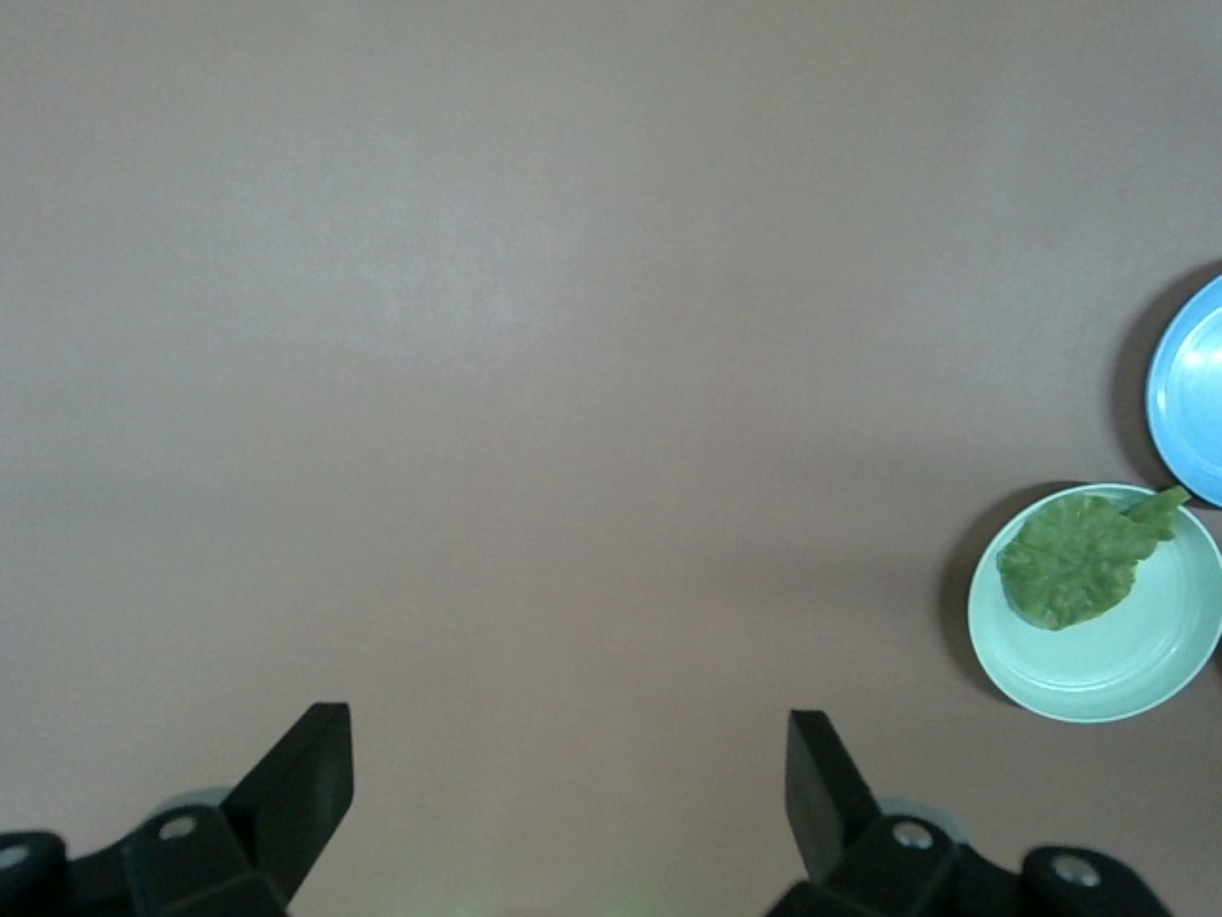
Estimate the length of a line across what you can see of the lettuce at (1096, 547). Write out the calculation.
True size ~ 9.4 cm
Opposite edges: (1046, 506), (1134, 579)
Size in the image = sqrt((1134 - 1046)**2 + (579 - 506)**2) = 114 px
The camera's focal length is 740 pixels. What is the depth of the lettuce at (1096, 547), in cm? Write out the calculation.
Distance from the camera = focal length * true size / size in the image = 740 * 9.4 / 114 = 61.0 cm
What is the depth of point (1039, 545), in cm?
59.1
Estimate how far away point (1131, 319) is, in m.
0.571
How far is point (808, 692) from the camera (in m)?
0.635
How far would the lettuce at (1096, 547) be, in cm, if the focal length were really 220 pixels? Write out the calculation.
Distance from the camera = focal length * true size / size in the image = 220 * 9.4 / 114 = 18.1 cm
